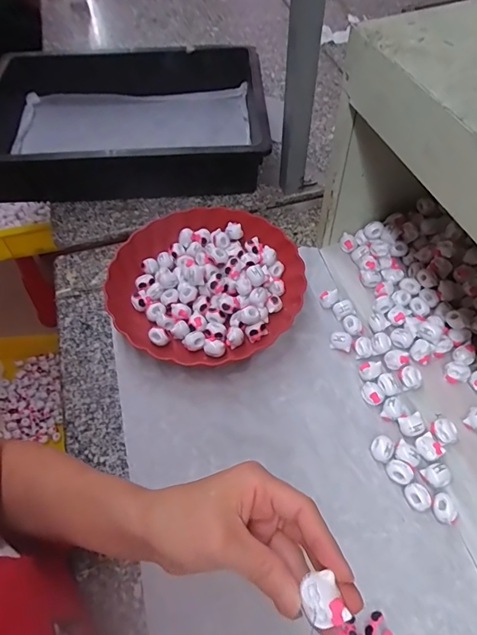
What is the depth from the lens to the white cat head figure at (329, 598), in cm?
22.5
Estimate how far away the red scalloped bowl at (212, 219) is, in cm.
55.0
